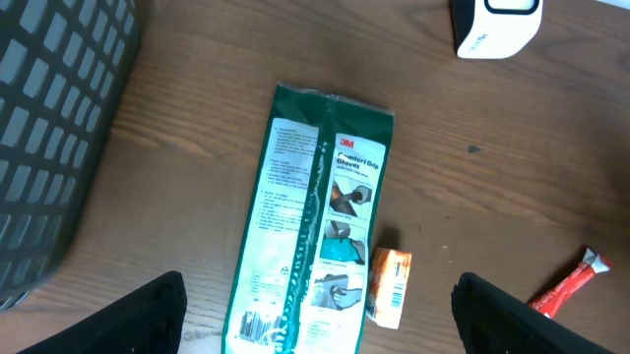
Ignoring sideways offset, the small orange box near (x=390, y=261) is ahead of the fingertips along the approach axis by 18.2 cm.
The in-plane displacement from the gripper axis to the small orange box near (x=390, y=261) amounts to 7.4 cm to the right and 14.6 cm down.
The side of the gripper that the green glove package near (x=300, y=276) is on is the left.
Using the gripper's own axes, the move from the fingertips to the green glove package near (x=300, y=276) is 1.6 cm to the left, 15.3 cm down and 16.8 cm forward.
